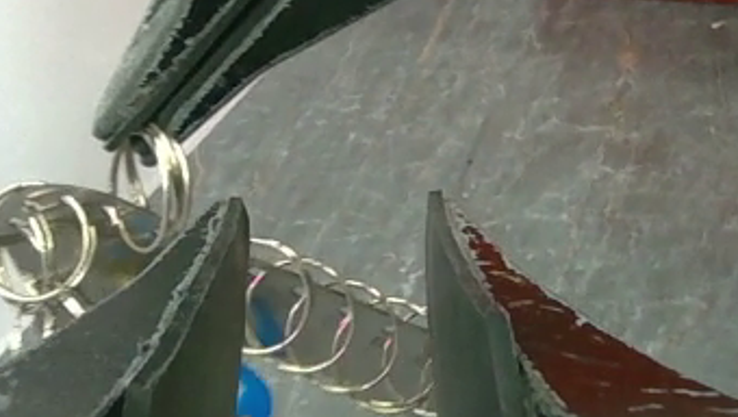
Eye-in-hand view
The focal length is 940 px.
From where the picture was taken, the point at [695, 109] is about 0.528m away.
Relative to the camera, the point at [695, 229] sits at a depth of 0.473m.
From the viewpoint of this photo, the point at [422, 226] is 0.575m away.
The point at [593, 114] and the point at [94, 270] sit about 0.443m from each other.
